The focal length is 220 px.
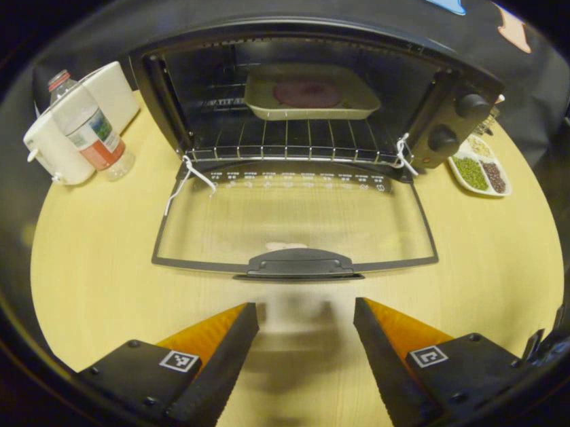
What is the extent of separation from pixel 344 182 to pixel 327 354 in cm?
22.7

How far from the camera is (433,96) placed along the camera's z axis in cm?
14.5

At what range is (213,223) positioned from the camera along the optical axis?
241 millimetres

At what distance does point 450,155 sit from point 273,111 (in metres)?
0.218

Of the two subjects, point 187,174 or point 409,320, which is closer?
point 409,320

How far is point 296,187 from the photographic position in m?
0.261

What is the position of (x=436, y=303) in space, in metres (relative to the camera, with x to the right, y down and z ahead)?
(0.174, 0.121, 0.188)

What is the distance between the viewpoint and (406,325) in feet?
0.309

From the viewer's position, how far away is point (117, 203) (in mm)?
255

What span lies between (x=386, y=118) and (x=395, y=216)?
0.138 m

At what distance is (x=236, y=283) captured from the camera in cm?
20.9

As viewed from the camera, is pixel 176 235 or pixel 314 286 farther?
pixel 176 235

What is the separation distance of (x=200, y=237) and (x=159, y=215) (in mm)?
70

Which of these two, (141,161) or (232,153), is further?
(141,161)

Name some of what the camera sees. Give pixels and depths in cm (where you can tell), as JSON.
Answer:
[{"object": "counter", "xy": [88, 260]}, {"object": "oven door handle", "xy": [299, 264], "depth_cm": 17.6}, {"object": "white appliance", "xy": [61, 144]}, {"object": "pale tray", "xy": [265, 100]}, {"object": "wire rack", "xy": [285, 140]}, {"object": "water bottle", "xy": [88, 127]}]

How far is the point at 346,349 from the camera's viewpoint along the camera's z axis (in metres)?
0.173

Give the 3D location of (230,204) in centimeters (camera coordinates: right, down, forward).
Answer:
(-6.4, -1.2, 25.1)

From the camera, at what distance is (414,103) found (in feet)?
0.573
